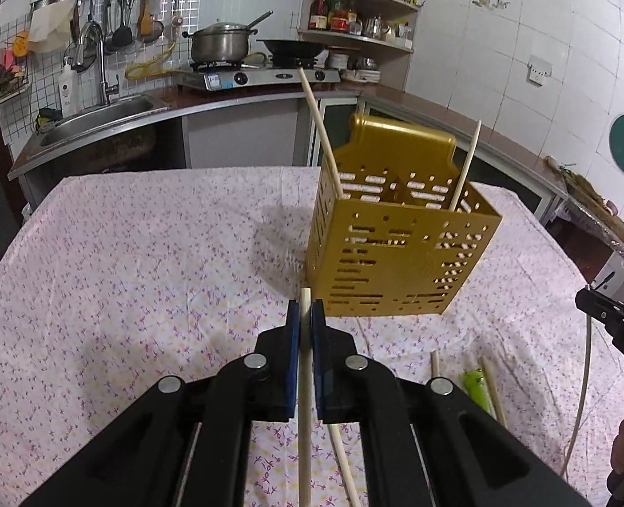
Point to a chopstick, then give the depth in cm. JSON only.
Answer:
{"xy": [303, 424], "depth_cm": 9.8}

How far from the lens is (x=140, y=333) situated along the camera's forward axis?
0.676 feet

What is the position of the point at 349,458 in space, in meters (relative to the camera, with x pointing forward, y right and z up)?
(0.164, 0.030, -0.155)

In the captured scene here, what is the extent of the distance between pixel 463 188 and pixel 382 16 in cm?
186.4

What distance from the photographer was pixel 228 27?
2.482 ft

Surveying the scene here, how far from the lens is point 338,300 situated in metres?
0.245

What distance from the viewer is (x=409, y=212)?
0.600ft

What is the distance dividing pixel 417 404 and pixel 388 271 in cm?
16.0

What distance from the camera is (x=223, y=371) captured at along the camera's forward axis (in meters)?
0.073

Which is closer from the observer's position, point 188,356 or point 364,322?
point 188,356

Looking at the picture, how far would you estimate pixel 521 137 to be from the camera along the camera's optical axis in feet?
3.766

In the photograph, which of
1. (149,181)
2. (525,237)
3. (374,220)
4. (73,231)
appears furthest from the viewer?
(525,237)

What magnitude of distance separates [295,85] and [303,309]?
1213 millimetres

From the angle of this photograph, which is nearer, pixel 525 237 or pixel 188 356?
pixel 188 356

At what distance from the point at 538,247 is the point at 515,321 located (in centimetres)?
24.8

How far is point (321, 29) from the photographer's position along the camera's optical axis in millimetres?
1296

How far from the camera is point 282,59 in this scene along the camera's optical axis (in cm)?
107.9

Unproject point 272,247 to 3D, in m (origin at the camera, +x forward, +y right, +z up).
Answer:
(0.314, -0.046, 0.007)

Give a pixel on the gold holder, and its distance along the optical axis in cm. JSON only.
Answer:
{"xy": [398, 264], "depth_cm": 21.8}
